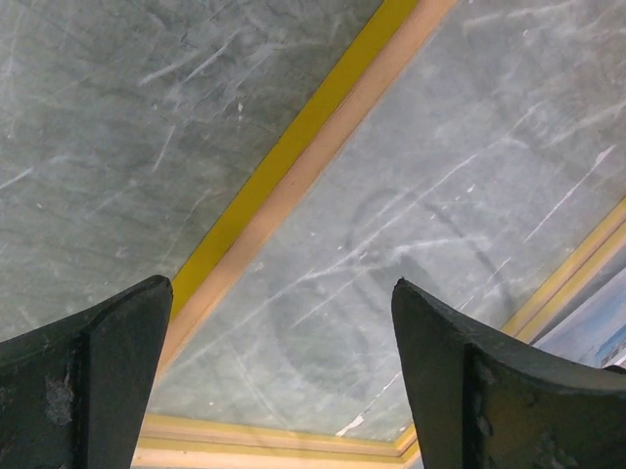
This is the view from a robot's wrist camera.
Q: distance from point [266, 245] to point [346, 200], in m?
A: around 0.049 m
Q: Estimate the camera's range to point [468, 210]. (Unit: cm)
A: around 28.0 cm
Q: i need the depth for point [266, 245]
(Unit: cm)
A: around 21.4 cm
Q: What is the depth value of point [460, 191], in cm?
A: around 26.6 cm
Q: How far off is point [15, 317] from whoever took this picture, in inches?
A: around 6.7 in
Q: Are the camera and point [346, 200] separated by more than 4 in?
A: yep
